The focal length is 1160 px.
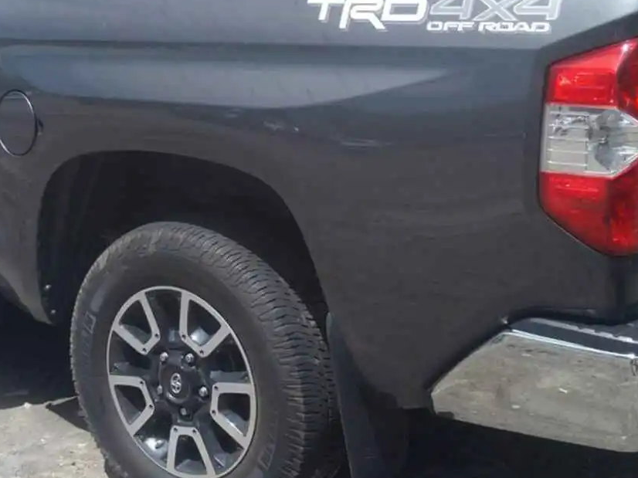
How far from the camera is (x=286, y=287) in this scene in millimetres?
3080

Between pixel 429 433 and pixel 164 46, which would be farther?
pixel 429 433

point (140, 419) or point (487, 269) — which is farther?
point (140, 419)

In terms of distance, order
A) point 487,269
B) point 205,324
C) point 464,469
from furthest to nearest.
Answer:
point 464,469 > point 205,324 > point 487,269

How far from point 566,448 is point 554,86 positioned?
1885 mm

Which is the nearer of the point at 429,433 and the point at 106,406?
the point at 106,406

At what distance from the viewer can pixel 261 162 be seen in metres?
2.93

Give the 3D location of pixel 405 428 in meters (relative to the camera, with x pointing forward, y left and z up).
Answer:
(3.12, -0.23, -0.50)

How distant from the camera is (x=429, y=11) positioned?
2.64 m

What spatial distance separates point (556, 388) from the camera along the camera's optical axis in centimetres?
260

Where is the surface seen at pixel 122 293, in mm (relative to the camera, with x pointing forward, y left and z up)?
(3346, 571, -159)

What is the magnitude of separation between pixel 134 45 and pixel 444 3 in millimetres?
947

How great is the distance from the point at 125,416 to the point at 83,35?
3.73 feet

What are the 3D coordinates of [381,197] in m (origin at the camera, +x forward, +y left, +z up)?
(2.75, -0.15, 0.10)

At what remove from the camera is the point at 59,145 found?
334 centimetres

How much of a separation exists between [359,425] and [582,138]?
0.95 meters

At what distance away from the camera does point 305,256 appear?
3.20 meters

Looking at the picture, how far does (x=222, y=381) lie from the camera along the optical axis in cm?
323

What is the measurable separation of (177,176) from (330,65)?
0.80m

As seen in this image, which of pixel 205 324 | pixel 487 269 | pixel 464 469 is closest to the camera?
pixel 487 269

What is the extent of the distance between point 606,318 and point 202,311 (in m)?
1.15

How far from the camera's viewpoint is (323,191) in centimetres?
284

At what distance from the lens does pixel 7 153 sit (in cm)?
346
